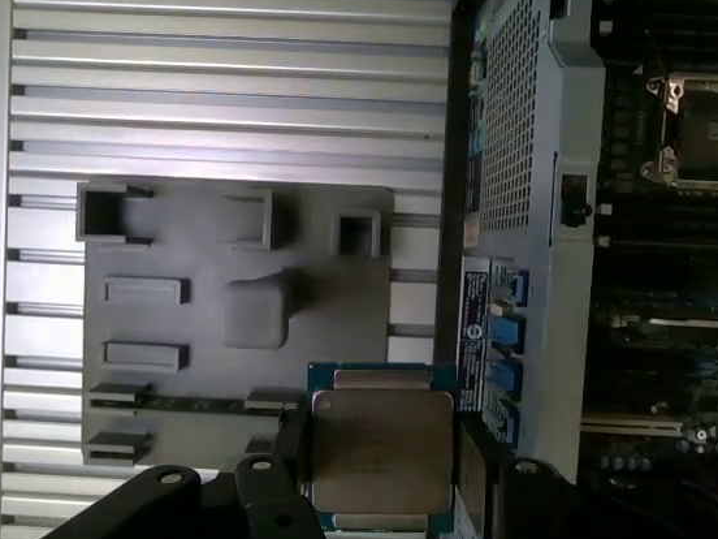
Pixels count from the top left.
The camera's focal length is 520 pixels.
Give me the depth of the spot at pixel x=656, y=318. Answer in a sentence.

The camera is separated from the spot at pixel x=656, y=318 by 28.4 centimeters.

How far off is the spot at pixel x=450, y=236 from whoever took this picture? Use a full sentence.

The camera's distance to the spot at pixel x=450, y=236 comes out to 35.2 centimeters.

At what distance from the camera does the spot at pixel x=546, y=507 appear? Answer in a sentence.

The z-distance from the camera to the spot at pixel x=546, y=507 is 9.7 centimeters.

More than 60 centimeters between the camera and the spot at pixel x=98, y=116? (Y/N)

N

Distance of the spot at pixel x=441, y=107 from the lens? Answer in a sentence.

The range from the camera to the spot at pixel x=441, y=107 is 36.5 centimeters.

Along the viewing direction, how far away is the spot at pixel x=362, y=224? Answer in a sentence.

The distance from the camera to the spot at pixel x=362, y=224 is 34.0 centimeters.

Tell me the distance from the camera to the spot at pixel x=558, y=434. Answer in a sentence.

As far as I can tell, the spot at pixel x=558, y=434 is 20.0 centimeters from the camera.

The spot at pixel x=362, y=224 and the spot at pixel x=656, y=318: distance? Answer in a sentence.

The direct distance between the spot at pixel x=362, y=224 and the spot at pixel x=656, y=318 works out to 17.9 centimeters.

